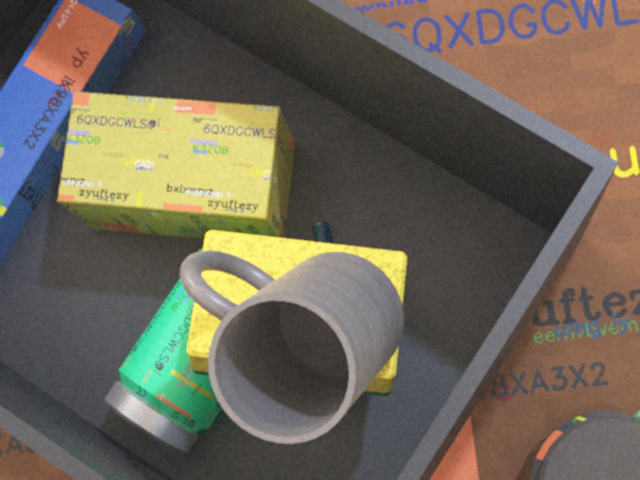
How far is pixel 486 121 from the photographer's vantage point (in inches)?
24.82

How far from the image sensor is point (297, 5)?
2.112 feet

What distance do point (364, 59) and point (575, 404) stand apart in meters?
0.240

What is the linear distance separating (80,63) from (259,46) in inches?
4.27

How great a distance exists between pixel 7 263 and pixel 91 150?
115 millimetres

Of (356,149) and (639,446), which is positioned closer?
(639,446)

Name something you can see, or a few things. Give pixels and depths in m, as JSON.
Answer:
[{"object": "mug", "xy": [293, 347], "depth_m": 0.647}]

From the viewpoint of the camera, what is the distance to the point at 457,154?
72.3 cm

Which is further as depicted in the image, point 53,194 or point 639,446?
point 53,194

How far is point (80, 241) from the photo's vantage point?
787 millimetres

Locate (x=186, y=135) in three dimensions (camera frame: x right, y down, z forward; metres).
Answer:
(-0.075, -0.059, 0.715)

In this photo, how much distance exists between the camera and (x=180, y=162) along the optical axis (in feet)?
2.335

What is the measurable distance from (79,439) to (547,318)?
280 mm

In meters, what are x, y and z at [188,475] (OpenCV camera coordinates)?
(-0.077, 0.139, 0.751)

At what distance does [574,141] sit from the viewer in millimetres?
598

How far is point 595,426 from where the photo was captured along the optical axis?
59.7 centimetres

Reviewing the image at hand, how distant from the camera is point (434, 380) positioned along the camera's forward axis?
74.8cm
